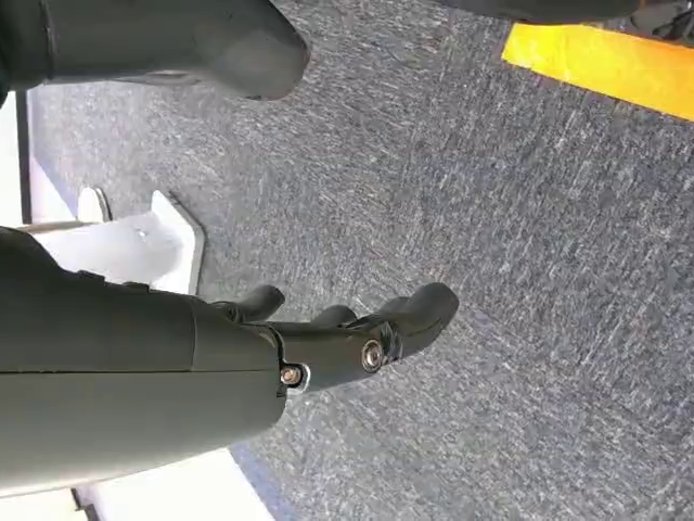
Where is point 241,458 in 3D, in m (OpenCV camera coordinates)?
(-0.258, 0.482, 1.126)

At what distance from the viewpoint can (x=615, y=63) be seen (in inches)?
18.14

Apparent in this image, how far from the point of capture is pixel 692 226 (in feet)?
1.431

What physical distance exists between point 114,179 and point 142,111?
305 mm

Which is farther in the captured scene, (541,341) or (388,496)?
(388,496)

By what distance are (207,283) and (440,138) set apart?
697mm

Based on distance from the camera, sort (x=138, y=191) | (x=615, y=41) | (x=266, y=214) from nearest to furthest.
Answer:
(x=615, y=41) < (x=266, y=214) < (x=138, y=191)

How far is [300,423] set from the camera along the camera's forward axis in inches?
36.38

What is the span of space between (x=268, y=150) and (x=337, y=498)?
66.4cm

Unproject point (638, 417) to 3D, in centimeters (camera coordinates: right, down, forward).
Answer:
(30.1, 16.3, 49.3)

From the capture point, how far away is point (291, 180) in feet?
2.689

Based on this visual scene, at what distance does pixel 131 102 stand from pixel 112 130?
173 millimetres

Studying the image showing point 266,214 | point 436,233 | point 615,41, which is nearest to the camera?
point 615,41

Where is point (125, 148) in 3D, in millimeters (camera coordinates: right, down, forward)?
(-627, -317, 1298)

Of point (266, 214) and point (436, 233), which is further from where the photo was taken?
point (266, 214)

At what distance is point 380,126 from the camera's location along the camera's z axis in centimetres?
66.8

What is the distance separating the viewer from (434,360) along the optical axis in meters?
0.665

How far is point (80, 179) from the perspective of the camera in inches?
63.17

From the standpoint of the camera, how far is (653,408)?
0.482 meters

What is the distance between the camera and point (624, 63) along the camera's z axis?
1.497ft

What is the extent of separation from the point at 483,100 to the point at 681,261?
0.874ft

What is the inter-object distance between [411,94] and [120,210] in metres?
1.096

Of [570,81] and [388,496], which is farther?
[388,496]
